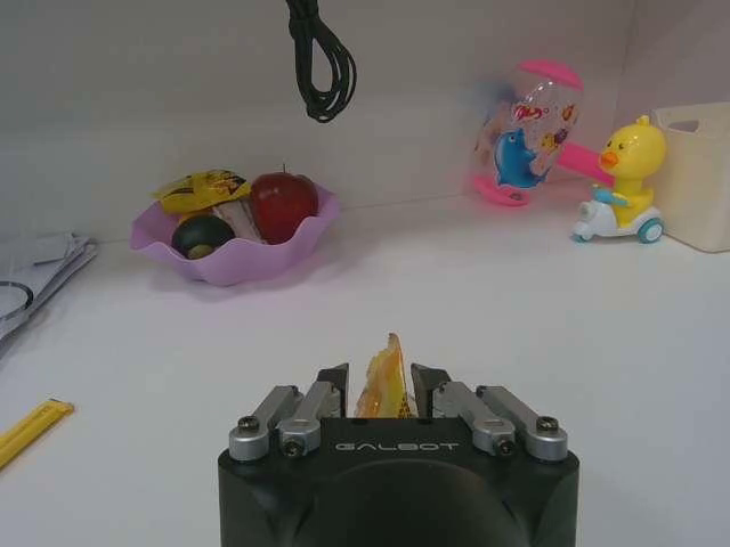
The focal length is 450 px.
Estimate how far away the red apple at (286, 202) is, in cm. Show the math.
Real span ≈ 7.4 cm
Opposite edges: (253, 217), (316, 190)
Span in pixels = √((316 - 253)² + (217 - 190)²) = 69 px
Depth = focal length × real span / span in pixels = 450 × 7.4 / 69 = 48.3 cm
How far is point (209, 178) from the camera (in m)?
0.477
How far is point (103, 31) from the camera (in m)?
0.470
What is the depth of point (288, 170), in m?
0.575
